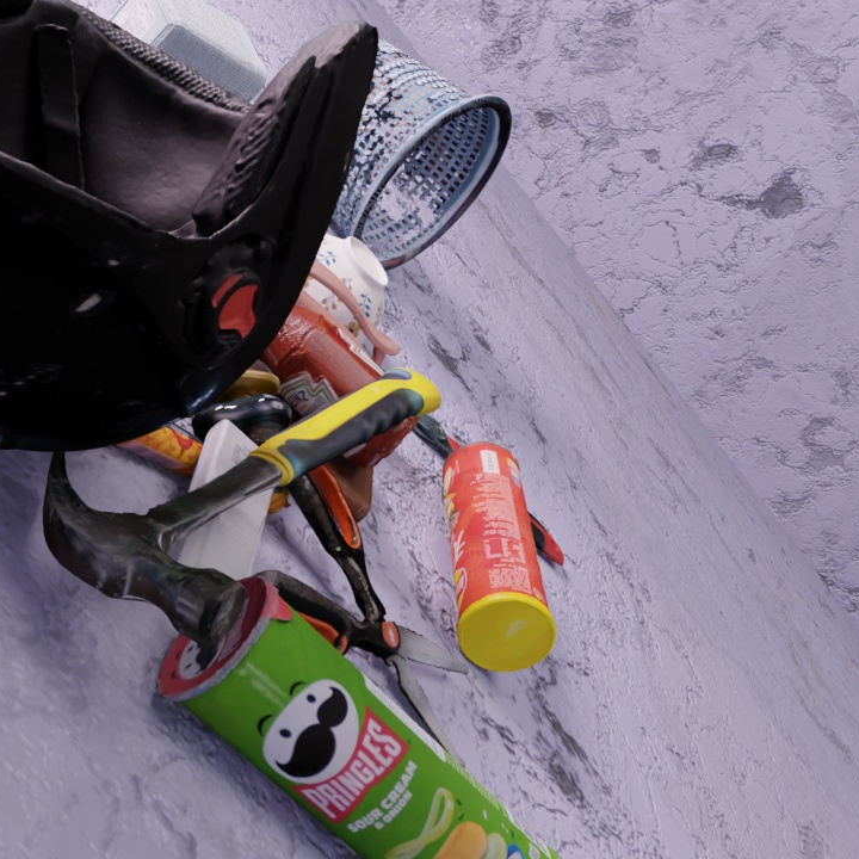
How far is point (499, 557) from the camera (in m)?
0.844
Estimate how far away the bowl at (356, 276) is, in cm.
100.0
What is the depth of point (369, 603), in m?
0.669
